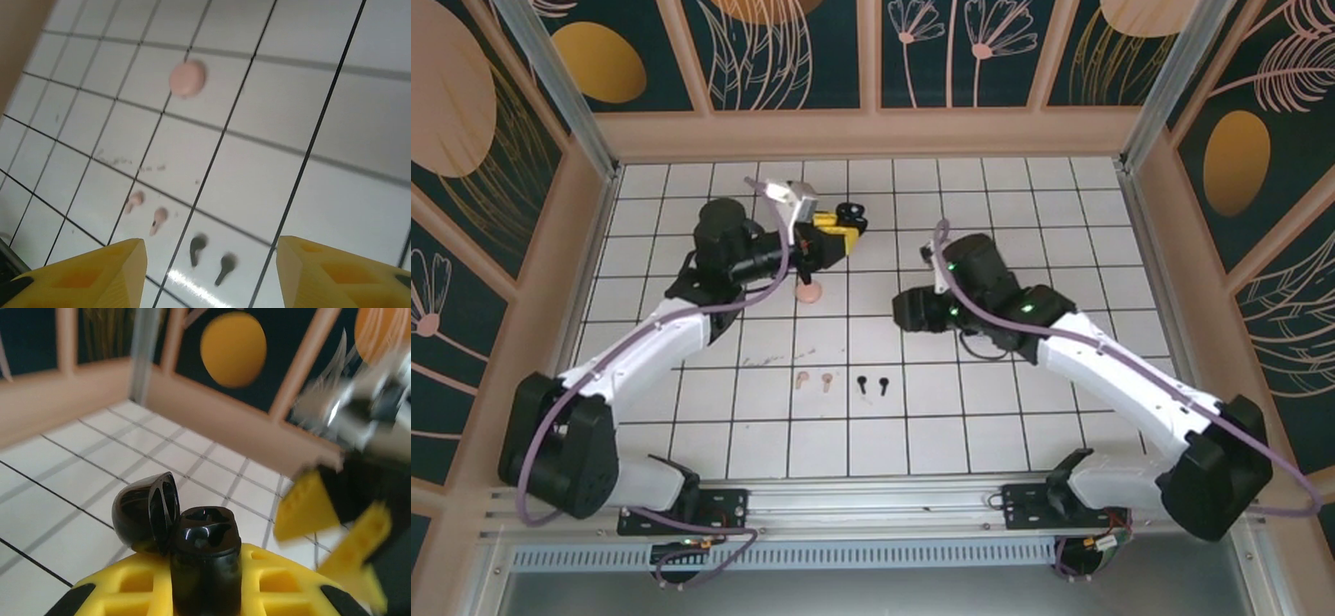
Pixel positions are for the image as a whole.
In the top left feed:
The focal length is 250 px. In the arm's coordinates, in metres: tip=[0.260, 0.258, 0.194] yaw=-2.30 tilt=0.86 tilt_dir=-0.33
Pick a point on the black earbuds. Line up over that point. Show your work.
Black earbuds: pixel (226, 264)
Spot straight below the gripper: (287, 241)
Gap right in the image: about -0.066 m
Gap up in the image: about -0.024 m
Image right, in the arm's axes = (cos(yaw), sin(yaw)) = (cos(-2.30), sin(-2.30)) = (-0.666, -0.746)
Image up, in the arm's axes = (-sin(yaw), cos(yaw)) = (0.746, -0.666)
Move = gap right * image right + gap up * image up = -0.066 * (-0.666, -0.746) + (-0.024) * (0.746, -0.666) = (0.026, 0.065) m
Goal = tip + move = (0.260, 0.258) + (0.026, 0.065) = (0.286, 0.323) m
Length of the move = sqrt(0.026^2 + 0.065^2) = 0.070 m
Already lined up (within 0.02 m)? 0.070 >= 0.02, so no
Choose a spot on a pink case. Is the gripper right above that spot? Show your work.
Pink case: pixel (188, 78)
Spot straight below the gripper: (287, 241)
Gap right in the image: about -0.101 m
Gap up in the image: about 0.203 m
Image right, in the arm's axes = (cos(yaw), sin(yaw)) = (cos(-2.30), sin(-2.30)) = (-0.666, -0.746)
Image up, in the arm's axes = (-sin(yaw), cos(yaw)) = (0.746, -0.666)
Move = gap right * image right + gap up * image up = -0.101 * (-0.666, -0.746) + 0.203 * (0.746, -0.666) = (0.219, -0.060) m
Goal = tip + move = (0.260, 0.258) + (0.219, -0.060) = (0.479, 0.198) m
Length of the move = sqrt(0.219^2 + (-0.060)^2) = 0.227 m
Lined up (within 0.02 m)? 0.227 >= 0.02, so no
